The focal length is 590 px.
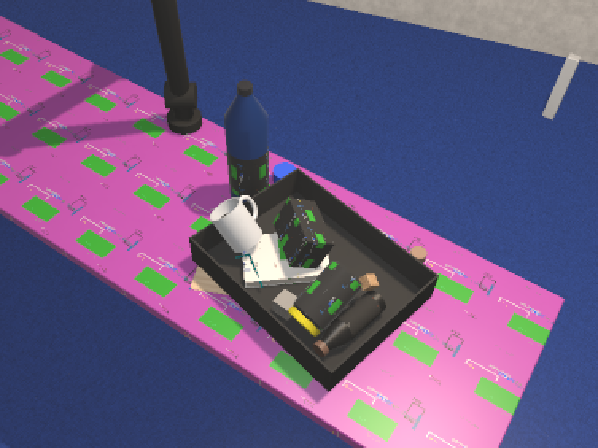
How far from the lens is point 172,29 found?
125.9cm

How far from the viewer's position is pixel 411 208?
233.7 centimetres

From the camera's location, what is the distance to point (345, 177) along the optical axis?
244.0 cm

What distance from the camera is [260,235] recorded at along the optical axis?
1.22m

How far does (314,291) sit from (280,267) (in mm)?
151

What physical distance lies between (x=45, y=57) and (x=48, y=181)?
500 millimetres

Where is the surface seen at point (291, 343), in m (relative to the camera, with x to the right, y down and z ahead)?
(-0.013, 0.217, 1.080)

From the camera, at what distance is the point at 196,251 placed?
1204 millimetres

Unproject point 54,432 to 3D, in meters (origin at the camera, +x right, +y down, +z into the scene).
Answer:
(-0.699, 0.599, 1.733)

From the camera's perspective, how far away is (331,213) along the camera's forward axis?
4.330 ft

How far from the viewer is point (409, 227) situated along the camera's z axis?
132.7 centimetres

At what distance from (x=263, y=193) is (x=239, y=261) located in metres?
0.16

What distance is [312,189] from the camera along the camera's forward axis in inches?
52.24

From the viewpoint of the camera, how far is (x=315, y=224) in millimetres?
1188

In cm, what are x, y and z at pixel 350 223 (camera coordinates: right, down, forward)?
(11.1, -0.2, 128.2)

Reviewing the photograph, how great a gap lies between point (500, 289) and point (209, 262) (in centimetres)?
60.0
